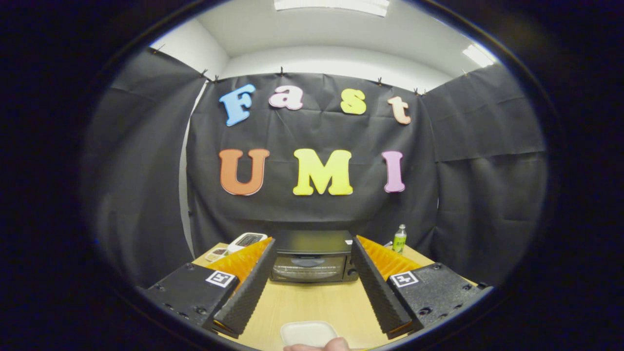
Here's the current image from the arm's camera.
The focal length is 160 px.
[request] How far does the small green-labelled bottle at pixel column 400, row 239 lie from the point of view of this shot (mm)?
[reply] 603 millimetres.
[request] How far does the small tray at pixel column 217, row 254 lie from the point of view of this shot (mm)?
[reply] 565 millimetres.
[request] How far does pixel column 374, row 271 lie from the point of view of this shot (mm)?
[reply] 79 millimetres.
[request] How far does pixel column 202, row 149 lie from the point of view of this shot (mm)?
[reply] 767 millimetres.
